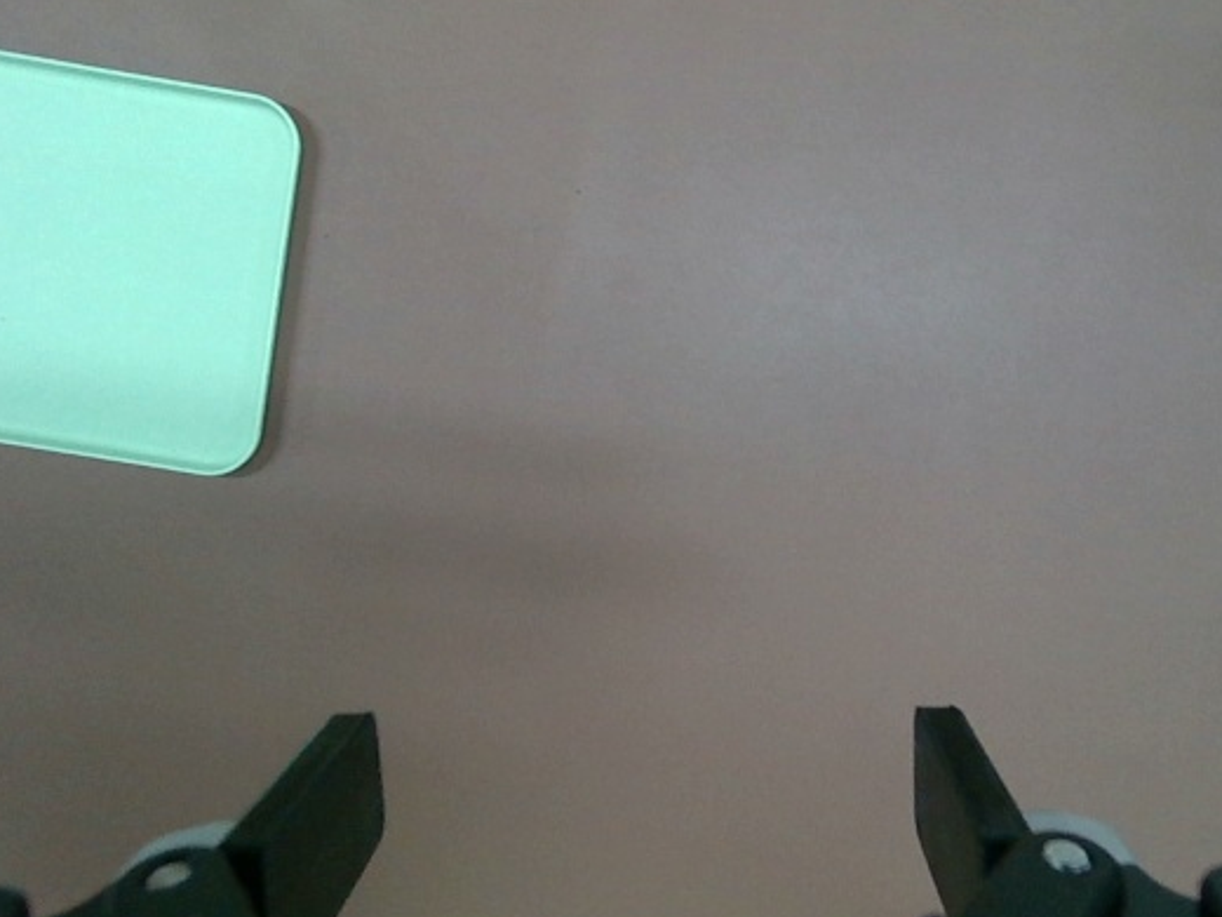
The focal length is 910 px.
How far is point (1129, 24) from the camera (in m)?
0.628
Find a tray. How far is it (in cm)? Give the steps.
Location: (121, 201)
Opposite edges: (76, 453), (129, 76)
Span in pixels = sqrt((129 - 76)**2 + (453 - 76)**2) = 381 px
Physical span ~ 26.5 cm
Distance from the camera = focal length * physical span / span in pixels = 910 * 26.5 / 381 = 63.3 cm
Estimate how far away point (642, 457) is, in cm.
64.1
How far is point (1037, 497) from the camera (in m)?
0.646
